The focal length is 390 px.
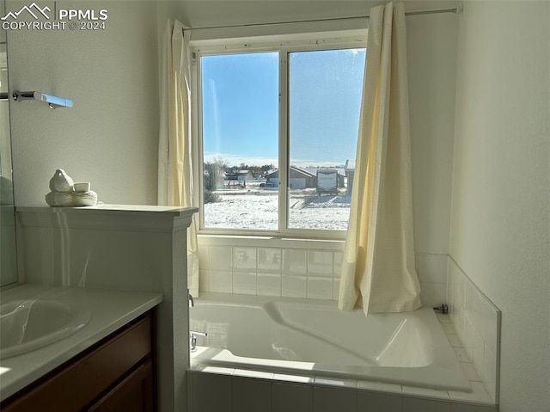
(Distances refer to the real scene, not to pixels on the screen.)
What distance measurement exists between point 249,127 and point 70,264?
1463 mm

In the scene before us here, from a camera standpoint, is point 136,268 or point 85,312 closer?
point 85,312

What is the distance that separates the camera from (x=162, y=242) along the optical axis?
1.46 metres

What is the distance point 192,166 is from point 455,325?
186 cm

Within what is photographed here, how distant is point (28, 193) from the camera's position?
157cm

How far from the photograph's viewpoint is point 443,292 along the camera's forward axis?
234 centimetres

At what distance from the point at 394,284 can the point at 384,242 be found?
0.25m

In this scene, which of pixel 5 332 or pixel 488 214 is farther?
pixel 488 214

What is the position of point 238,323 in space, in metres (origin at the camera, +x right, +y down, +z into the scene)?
(-0.22, 0.71, 2.36)

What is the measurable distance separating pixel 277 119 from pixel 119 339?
5.67 ft

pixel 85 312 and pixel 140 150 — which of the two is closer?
pixel 85 312

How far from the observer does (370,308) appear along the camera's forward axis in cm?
226

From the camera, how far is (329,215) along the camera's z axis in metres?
2.54

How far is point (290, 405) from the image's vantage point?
156cm

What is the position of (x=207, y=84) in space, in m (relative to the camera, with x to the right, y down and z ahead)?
(-0.46, -0.83, 2.67)

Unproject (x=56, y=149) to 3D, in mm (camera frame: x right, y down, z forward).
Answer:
(-964, -250, 1729)

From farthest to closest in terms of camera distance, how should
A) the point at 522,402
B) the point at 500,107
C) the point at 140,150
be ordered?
1. the point at 140,150
2. the point at 500,107
3. the point at 522,402

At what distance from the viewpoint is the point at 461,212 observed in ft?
6.78

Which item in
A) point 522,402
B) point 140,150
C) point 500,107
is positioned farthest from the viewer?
point 140,150

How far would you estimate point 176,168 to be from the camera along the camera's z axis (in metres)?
2.51

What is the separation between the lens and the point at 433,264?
234cm

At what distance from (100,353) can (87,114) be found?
1255mm

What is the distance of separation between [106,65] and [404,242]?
1.90 m
